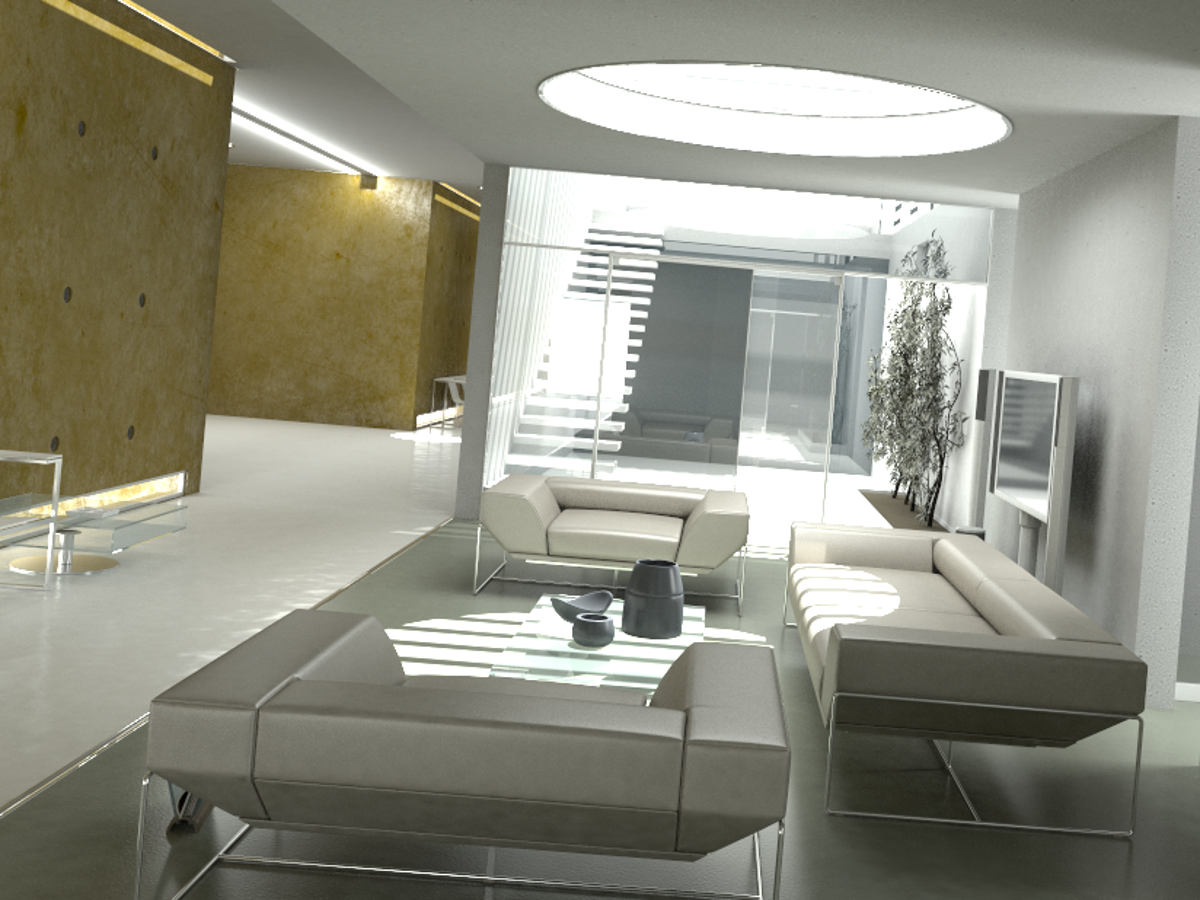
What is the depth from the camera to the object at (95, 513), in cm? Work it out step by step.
Edge pixels: (64, 513), (118, 512)
Actual size parallel to the image plane ≈ 28.5 cm
Size in pixels = √((118 - 64)² + (513 - 512)²) = 54 px
Focal length ≈ 1290 px
Depth = focal length × actual size / size in pixels = 1290 × 28.5 / 54 = 680.8 cm
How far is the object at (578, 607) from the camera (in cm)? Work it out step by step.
Edge pixels: (552, 607), (612, 600)
Actual size parallel to the image plane ≈ 26.9 cm
Size in pixels = √((612 - 552)² + (607 - 600)²) = 60 px
Depth = focal length × actual size / size in pixels = 1290 × 26.9 / 60 = 578.4 cm
